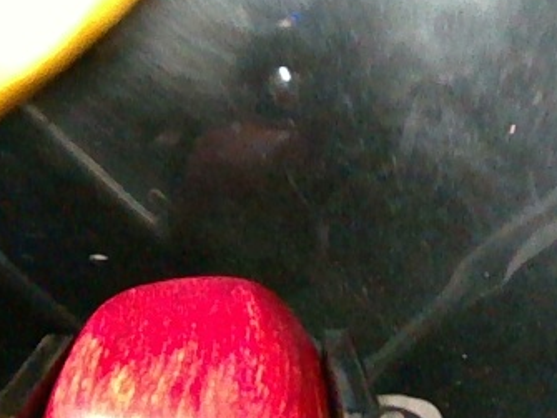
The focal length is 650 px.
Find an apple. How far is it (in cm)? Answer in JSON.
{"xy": [188, 402], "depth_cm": 10.9}
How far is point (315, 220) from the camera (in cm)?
20.6
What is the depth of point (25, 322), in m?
0.214
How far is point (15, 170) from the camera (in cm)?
21.4
